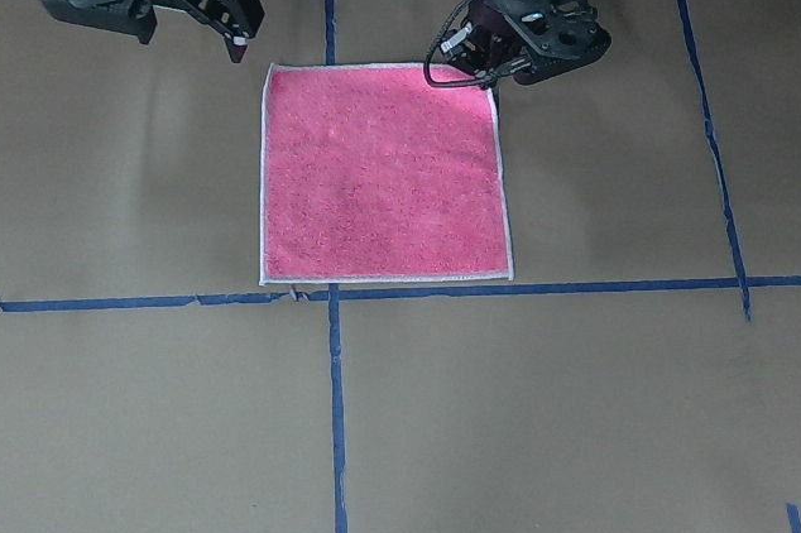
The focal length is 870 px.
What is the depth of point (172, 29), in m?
0.954
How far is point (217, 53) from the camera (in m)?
0.941
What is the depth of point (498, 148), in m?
0.908
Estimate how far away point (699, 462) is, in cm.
78.4
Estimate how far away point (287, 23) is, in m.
0.962
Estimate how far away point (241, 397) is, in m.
0.790
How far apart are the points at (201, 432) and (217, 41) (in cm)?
41.6
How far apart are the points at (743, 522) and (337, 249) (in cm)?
43.8
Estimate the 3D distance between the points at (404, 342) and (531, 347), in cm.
11.9
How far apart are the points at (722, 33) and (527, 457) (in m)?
0.523
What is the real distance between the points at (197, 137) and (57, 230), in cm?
16.3
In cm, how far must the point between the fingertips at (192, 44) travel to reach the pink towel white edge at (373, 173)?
21.8
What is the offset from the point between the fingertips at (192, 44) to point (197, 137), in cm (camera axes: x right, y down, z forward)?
-1.5, 7.9, 8.8
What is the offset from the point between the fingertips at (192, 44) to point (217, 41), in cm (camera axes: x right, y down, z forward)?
-0.6, -2.9, 14.6
